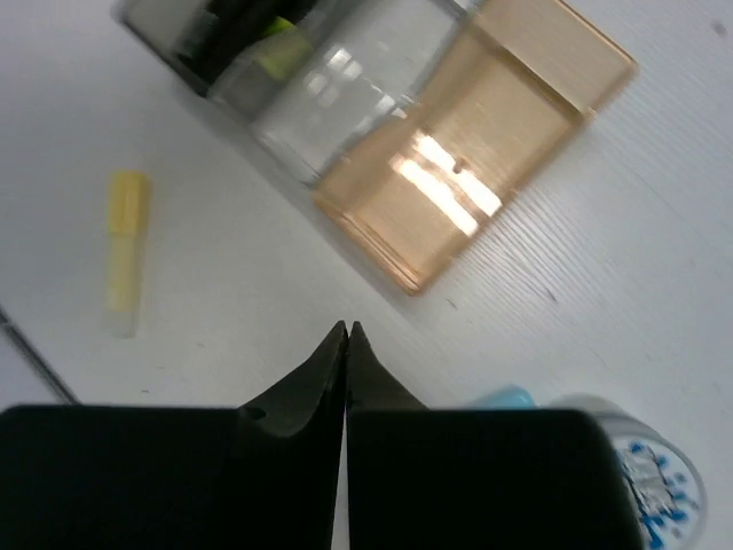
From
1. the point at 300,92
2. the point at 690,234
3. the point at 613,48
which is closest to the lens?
the point at 613,48

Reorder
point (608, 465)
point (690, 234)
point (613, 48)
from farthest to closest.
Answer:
1. point (690, 234)
2. point (613, 48)
3. point (608, 465)

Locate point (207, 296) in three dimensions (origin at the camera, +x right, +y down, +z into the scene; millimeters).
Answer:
(-112, 10, 317)

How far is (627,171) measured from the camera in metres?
0.275

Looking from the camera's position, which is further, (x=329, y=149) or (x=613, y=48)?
(x=329, y=149)

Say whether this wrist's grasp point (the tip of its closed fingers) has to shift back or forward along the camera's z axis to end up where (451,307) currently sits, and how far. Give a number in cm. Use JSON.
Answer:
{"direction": "forward", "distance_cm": 14.1}

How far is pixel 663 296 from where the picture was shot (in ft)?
0.890

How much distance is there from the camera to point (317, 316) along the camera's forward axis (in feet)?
0.998

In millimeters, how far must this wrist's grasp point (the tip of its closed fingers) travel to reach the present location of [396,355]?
152

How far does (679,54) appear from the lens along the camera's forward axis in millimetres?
270

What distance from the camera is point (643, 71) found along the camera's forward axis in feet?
0.898

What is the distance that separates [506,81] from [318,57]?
12.6 centimetres

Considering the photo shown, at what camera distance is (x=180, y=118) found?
0.321 m

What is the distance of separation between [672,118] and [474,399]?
21.2 centimetres

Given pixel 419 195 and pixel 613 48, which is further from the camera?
pixel 419 195

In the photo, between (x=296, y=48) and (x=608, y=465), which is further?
(x=296, y=48)

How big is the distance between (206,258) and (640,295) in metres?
0.286

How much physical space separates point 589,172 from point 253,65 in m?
0.226

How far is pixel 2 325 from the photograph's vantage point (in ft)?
1.122

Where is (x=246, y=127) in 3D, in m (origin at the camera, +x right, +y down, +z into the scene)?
(-0.084, -0.108, 0.313)

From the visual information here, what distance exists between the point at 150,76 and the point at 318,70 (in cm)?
12.8

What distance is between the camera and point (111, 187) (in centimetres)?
32.2

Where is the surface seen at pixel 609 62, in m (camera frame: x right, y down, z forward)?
(0.124, -0.112, 0.226)

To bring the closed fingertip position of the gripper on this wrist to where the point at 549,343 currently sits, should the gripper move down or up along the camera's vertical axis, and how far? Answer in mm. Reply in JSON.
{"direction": "down", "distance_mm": 22}

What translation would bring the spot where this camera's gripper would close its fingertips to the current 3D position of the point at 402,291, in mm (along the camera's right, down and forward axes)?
(30, -10, 148)

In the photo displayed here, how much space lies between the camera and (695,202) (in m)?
0.269

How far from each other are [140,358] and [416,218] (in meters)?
0.222
